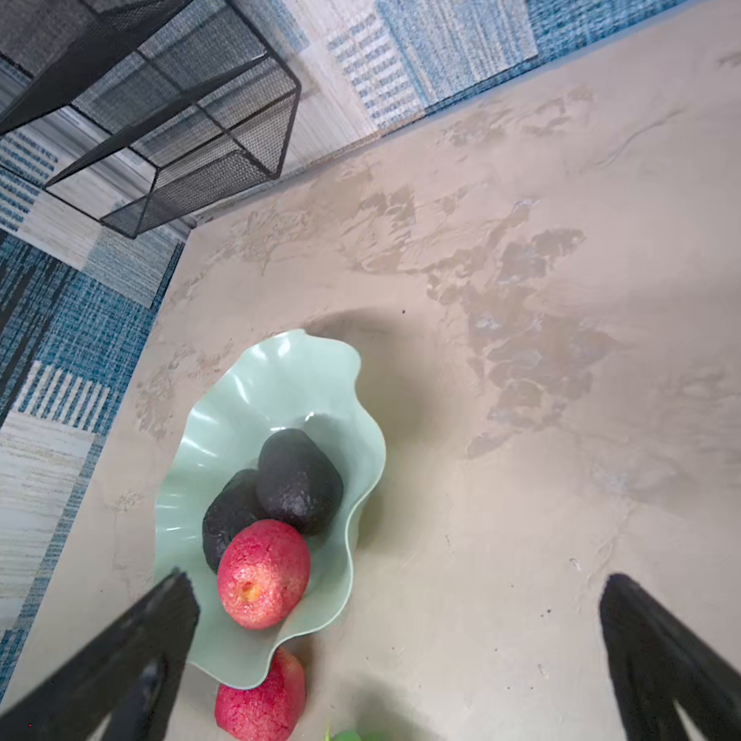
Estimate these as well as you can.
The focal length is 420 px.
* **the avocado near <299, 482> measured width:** 2.9 inches.
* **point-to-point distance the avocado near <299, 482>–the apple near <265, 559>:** 2.1 inches.
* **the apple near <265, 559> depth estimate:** 9.9 inches.
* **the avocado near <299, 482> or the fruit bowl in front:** The avocado.
